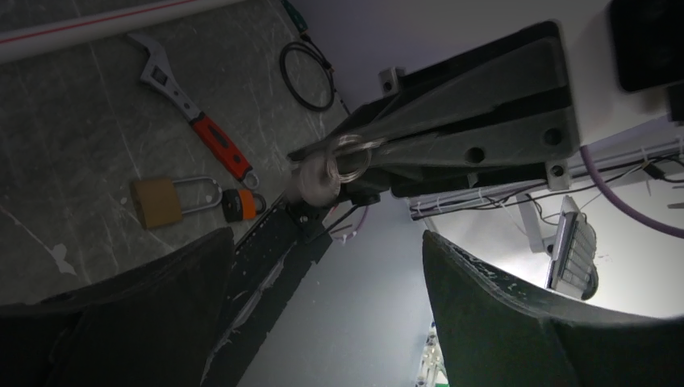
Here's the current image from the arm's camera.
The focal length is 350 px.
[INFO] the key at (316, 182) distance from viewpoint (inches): 5.9
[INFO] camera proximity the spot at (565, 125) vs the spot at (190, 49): spot at (565, 125)
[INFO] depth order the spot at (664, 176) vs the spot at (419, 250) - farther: spot at (419, 250)
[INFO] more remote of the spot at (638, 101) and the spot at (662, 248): spot at (662, 248)
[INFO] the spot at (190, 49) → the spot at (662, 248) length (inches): 47.6
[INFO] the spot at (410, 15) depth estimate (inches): 27.0
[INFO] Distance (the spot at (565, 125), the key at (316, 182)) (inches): 4.3
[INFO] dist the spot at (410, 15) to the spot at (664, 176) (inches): 20.5
